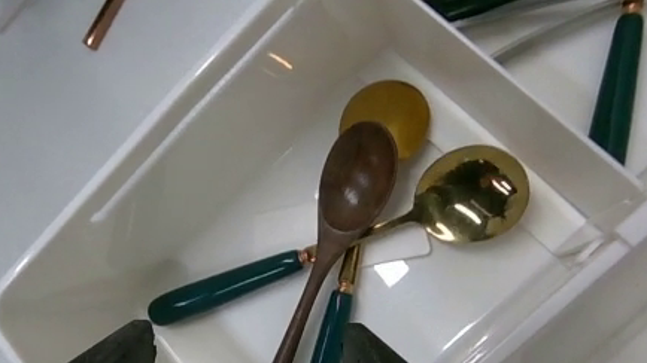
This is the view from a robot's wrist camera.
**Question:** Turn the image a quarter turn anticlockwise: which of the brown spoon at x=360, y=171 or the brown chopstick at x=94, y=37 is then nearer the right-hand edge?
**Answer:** The brown spoon

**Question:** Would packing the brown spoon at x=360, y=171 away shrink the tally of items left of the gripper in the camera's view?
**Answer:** No

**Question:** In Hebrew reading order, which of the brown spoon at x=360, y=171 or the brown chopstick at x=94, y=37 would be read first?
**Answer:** The brown spoon

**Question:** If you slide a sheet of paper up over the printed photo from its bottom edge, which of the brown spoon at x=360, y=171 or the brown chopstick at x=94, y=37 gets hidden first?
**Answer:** The brown spoon

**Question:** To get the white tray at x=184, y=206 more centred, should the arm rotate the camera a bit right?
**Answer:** No

